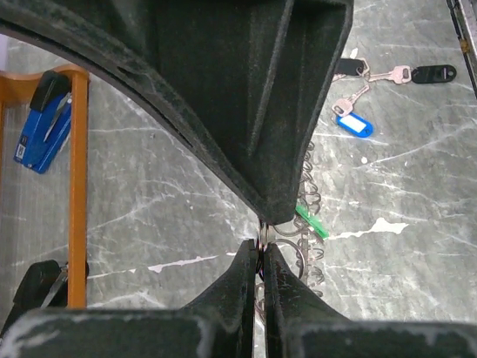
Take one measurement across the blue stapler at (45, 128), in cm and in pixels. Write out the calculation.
True span: about 15.0 cm
Opposite edges: (33, 169), (63, 74)
Span in pixels = sqrt((63 - 33)^2 + (169 - 74)^2) = 100 px
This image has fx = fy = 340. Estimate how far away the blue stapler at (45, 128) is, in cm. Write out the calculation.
Distance from the camera = focal length * true span / span in pixels = 340 * 15.0 / 100 = 51.0 cm
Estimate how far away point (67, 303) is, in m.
0.470
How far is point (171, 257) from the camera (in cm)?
44.7
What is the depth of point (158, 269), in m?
0.448
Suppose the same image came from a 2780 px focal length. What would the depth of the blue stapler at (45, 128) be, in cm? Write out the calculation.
Distance from the camera = focal length * true span / span in pixels = 2780 * 15.0 / 100 = 417.0 cm
